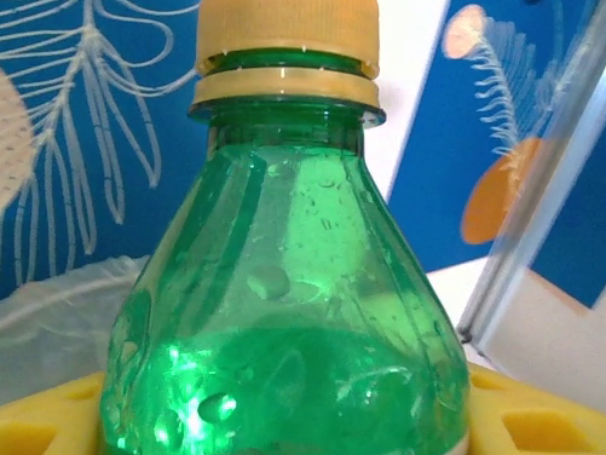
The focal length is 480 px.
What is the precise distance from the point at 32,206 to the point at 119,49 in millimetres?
124

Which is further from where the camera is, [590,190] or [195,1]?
[590,190]

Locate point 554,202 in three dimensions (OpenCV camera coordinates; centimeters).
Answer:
(33.8, -3.4, 66.0)

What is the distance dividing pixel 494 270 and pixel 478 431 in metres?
0.716

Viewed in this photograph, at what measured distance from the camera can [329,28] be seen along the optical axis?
7.6 centimetres

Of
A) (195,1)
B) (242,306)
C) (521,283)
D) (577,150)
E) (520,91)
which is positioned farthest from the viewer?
(521,283)

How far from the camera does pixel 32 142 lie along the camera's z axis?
29.4 cm

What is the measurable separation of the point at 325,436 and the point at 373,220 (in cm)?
3.3

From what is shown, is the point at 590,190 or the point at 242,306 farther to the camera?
the point at 590,190

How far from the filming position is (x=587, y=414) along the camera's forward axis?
0.240 ft

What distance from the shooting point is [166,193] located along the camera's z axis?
0.369m

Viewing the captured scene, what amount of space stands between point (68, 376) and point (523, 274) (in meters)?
0.640

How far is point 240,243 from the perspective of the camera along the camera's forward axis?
6.8cm

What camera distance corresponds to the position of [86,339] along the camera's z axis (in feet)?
0.936

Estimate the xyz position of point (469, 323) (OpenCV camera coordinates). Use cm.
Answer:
(26.7, 15.4, 78.5)

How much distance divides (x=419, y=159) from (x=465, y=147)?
69mm

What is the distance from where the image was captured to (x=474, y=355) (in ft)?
2.444

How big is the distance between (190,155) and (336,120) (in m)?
0.302

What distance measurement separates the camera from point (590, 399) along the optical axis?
0.672m

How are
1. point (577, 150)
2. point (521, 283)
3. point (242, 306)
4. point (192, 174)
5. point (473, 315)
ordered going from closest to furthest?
point (242, 306)
point (192, 174)
point (577, 150)
point (521, 283)
point (473, 315)

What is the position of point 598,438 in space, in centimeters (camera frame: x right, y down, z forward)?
(4.0, 2.9, 6.8)

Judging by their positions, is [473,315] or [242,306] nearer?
[242,306]

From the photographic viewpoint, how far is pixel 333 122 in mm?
78
